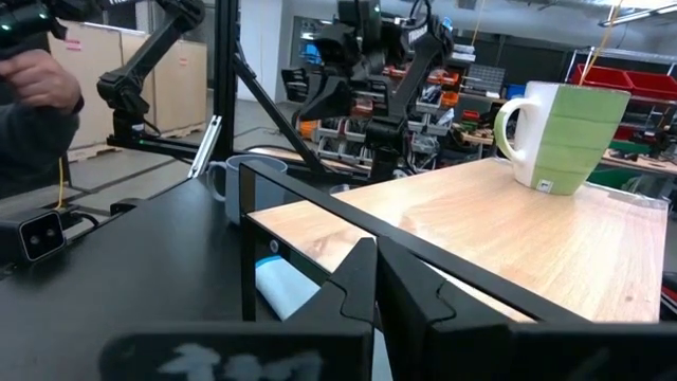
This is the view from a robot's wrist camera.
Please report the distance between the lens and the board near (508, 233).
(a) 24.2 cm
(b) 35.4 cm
a
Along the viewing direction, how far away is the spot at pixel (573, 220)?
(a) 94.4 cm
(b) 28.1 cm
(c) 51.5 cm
b
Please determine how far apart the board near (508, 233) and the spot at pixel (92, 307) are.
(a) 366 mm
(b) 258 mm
a
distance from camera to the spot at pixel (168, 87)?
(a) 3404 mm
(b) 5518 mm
a
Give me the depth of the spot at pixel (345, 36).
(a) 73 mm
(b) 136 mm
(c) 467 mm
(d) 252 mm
c
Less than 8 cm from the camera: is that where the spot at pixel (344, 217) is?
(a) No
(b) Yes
a
